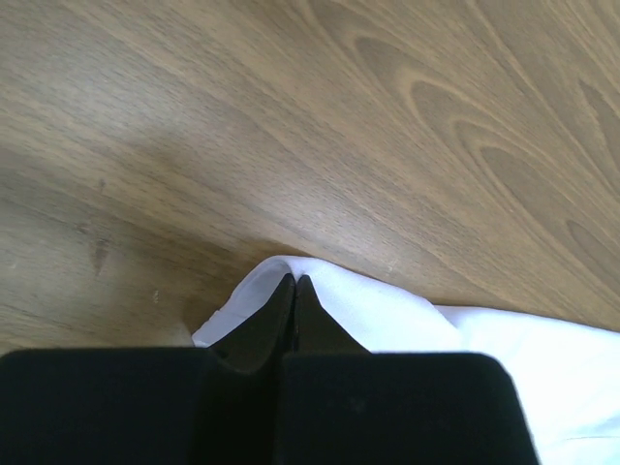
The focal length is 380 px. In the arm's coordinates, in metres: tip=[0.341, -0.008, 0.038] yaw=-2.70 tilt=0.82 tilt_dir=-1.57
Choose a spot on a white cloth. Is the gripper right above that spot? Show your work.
White cloth: at (563, 365)
Going straight down, the gripper lands at: (278, 273)
Gap right in the picture ≈ 0.217 m
Gap up in the picture ≈ -0.093 m
Picture right, in the arm's axes = (cos(yaw), sin(yaw)) = (cos(-2.70), sin(-2.70)) = (-0.904, -0.427)
Picture up, in the arm's axes = (-sin(yaw), cos(yaw)) = (0.427, -0.904)
Move = gap right × picture right + gap up × picture up = 0.217 × (-0.904, -0.427) + (-0.093) × (0.427, -0.904) = (-0.236, -0.009) m
Goal = tip + move = (0.341, -0.008) + (-0.236, -0.009) = (0.105, -0.017) m
Distance to move = √((-0.236)² + (-0.009)²) = 0.236 m
Lined up (within 0.02 m)? 0.236 ≥ 0.02, so no
